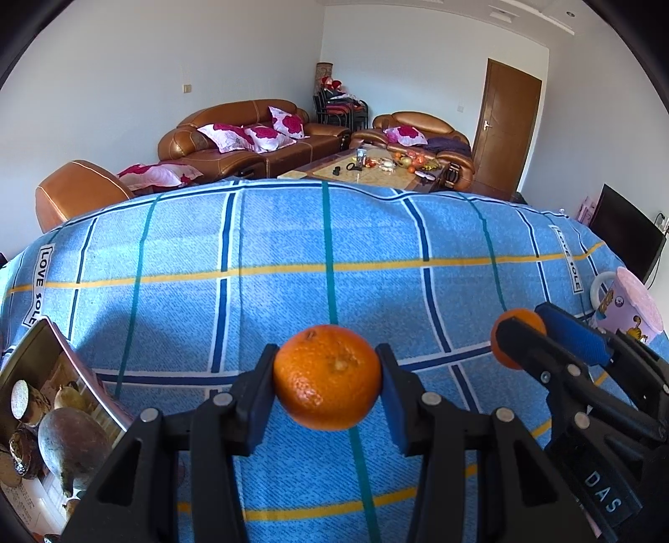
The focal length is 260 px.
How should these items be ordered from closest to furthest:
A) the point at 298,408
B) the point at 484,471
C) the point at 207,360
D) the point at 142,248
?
1. the point at 484,471
2. the point at 298,408
3. the point at 207,360
4. the point at 142,248

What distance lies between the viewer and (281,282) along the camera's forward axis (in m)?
0.18

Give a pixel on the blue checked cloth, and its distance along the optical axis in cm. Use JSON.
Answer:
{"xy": [251, 293], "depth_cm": 17.5}

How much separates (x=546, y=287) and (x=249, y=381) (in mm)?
292

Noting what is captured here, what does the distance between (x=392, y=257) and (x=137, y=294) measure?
204 mm

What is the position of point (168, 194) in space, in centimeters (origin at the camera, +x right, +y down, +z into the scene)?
(-14.6, -8.5, 19.2)

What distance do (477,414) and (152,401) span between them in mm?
171

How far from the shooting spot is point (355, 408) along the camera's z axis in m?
0.09

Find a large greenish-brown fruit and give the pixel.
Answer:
(73, 447)

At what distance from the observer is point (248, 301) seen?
0.570 ft

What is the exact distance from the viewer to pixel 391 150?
2.38 meters

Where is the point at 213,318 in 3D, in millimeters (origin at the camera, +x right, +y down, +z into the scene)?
(-79, 23, 165)

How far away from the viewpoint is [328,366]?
9.2 centimetres

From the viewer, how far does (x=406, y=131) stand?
263.3 cm

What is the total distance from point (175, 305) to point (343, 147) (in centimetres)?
319.5

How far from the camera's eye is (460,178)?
2.46 m

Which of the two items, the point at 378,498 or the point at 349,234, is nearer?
the point at 378,498

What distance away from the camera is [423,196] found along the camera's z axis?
222 mm

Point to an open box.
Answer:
(54, 401)

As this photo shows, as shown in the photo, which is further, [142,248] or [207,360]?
[142,248]
